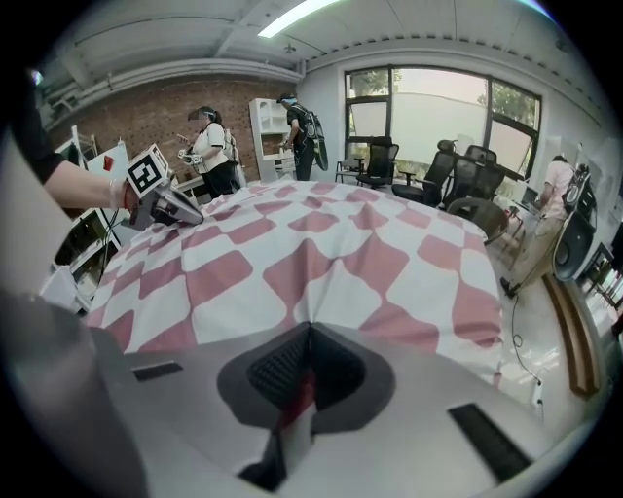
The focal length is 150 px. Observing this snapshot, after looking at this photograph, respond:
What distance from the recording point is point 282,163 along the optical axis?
7.367 ft

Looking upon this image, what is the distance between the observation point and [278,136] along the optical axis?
2.586m

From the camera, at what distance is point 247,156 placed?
244.9cm

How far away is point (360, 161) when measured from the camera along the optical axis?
216.5cm

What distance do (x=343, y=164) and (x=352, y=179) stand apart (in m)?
0.378

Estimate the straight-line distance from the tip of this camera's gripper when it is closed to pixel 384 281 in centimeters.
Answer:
7.4

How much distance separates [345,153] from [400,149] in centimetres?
121.5

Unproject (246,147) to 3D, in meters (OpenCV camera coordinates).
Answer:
(-1.291, -1.992, 2.352)

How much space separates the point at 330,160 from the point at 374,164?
1.180 metres

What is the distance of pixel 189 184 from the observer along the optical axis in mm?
1583

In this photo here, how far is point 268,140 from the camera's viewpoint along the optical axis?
247.8cm

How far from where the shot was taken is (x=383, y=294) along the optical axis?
112mm

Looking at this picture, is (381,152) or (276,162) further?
(276,162)

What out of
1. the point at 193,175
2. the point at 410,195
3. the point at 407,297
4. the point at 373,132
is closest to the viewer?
the point at 407,297

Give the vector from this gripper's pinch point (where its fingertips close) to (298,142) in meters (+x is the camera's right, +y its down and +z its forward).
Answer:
(-0.201, -1.533, 1.636)

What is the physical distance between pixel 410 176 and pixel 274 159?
2.217m

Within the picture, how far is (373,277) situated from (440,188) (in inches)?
73.78

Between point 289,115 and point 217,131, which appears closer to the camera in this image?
point 217,131

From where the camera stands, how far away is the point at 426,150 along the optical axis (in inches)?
73.93

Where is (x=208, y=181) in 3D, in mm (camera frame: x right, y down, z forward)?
(-1206, -793, 1388)

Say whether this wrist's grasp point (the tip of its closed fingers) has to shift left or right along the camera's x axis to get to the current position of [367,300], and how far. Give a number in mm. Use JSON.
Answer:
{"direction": "right", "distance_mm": 50}

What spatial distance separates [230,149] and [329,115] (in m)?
2.388

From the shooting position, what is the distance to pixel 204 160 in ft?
3.976

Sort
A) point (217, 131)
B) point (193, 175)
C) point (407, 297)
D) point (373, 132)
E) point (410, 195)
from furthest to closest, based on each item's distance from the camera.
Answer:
point (373, 132)
point (193, 175)
point (410, 195)
point (217, 131)
point (407, 297)

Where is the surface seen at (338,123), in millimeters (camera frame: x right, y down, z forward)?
(505, -2602, 2422)

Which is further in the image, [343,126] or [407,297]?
[343,126]
